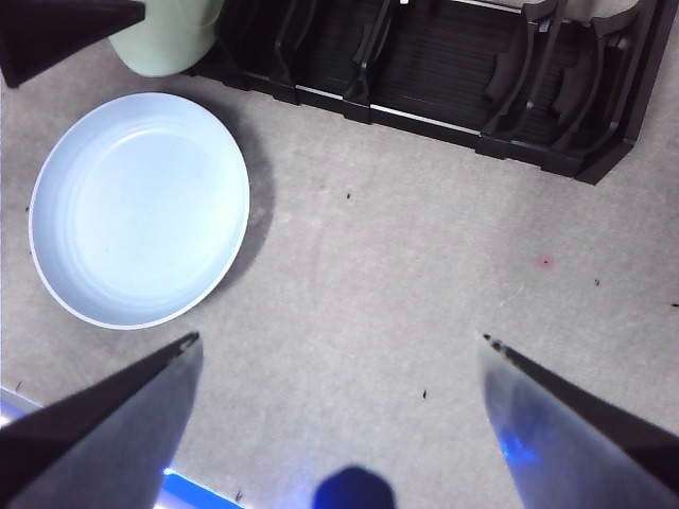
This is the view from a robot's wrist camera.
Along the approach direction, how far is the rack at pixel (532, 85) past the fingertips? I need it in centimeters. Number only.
23.1
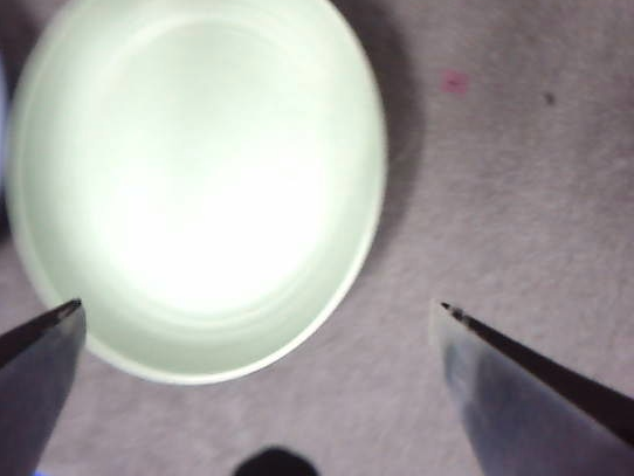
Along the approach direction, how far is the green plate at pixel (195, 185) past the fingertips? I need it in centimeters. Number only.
14.1
